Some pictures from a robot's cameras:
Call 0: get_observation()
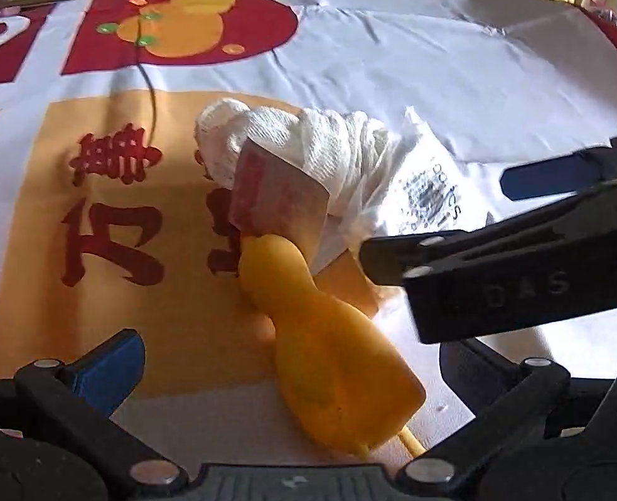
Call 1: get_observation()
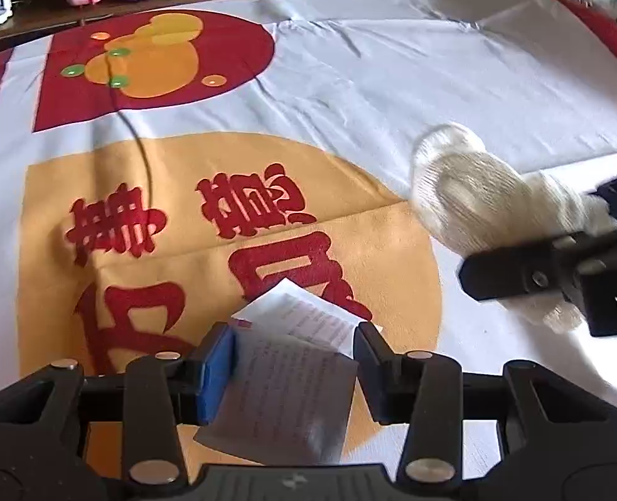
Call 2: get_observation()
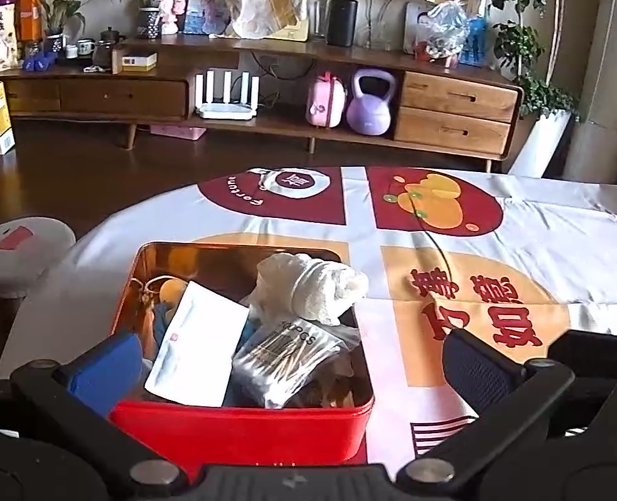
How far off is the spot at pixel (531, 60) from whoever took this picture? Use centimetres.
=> about 175.2 cm
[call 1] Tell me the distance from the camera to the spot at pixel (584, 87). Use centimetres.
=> about 42.1 cm
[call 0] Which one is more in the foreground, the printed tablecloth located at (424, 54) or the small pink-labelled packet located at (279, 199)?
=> the small pink-labelled packet
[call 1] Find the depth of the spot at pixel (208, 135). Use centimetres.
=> about 29.1 cm
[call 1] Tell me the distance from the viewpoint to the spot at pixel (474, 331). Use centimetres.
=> about 20.7 cm
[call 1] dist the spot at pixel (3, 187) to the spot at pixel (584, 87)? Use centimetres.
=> about 53.2 cm
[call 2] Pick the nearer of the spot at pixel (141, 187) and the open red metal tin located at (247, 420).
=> the open red metal tin located at (247, 420)
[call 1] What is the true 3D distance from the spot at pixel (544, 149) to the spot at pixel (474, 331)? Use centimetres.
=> about 20.0 cm
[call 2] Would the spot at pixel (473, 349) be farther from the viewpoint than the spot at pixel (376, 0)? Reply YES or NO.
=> NO
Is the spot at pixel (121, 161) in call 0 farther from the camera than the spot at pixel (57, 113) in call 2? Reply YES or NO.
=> NO
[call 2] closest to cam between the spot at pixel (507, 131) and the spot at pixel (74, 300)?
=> the spot at pixel (74, 300)
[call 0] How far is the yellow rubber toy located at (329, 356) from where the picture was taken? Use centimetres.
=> about 15.6 cm
